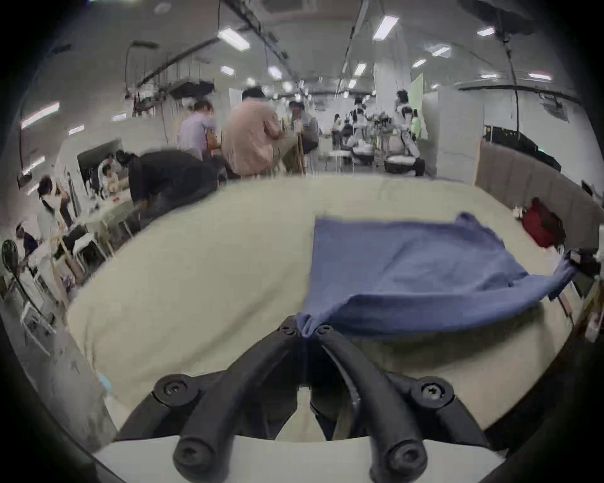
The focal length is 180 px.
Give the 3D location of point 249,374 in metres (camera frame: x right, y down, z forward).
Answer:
(-0.021, 0.051, 0.055)

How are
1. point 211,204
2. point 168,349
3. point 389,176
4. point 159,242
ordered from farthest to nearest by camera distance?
1. point 389,176
2. point 211,204
3. point 159,242
4. point 168,349

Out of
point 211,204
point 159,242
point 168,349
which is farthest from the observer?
point 211,204

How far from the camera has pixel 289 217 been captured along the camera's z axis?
546 mm

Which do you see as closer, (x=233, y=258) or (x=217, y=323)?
(x=217, y=323)

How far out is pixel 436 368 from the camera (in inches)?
5.86

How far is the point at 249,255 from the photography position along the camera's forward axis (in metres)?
0.401

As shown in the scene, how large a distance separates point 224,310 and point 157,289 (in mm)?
200

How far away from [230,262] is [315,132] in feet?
8.055

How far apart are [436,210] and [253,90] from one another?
5.201 feet

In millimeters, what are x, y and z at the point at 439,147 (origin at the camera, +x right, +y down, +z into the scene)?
(2281, -1581, 2127)

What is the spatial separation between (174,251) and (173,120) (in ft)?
22.476

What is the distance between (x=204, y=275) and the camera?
1.143 feet

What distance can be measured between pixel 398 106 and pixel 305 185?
8.837ft

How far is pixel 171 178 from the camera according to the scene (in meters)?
0.741

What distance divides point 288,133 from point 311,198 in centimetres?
110.6

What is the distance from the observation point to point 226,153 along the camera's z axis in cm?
123.4

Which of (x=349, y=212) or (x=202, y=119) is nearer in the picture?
(x=349, y=212)

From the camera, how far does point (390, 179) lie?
2.818ft

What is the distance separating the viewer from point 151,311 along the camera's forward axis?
257 mm

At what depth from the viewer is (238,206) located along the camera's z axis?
68.6 centimetres

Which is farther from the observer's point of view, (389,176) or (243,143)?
(243,143)

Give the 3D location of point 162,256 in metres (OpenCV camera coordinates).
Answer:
(-0.419, 0.041, 0.431)
